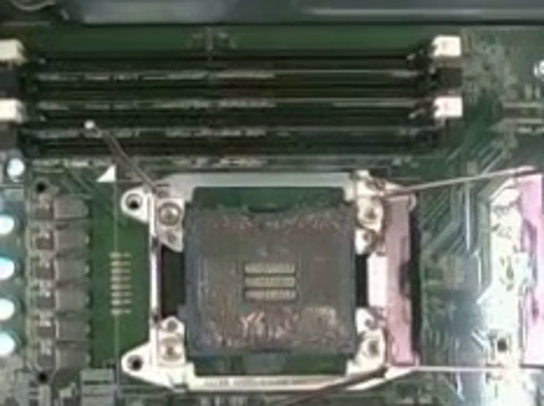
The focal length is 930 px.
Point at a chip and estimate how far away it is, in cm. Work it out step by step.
Pixel: (272, 276)
Opposite edges: (187, 280), (356, 280)
Size in the image = 356 - 187 = 169 px
Real size ≈ 5.8 cm
Depth = focal length · real size / size in the image = 930 · 5.8 / 169 = 31.9 cm
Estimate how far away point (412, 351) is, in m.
0.323
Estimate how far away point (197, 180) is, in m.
0.324
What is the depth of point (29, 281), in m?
0.323
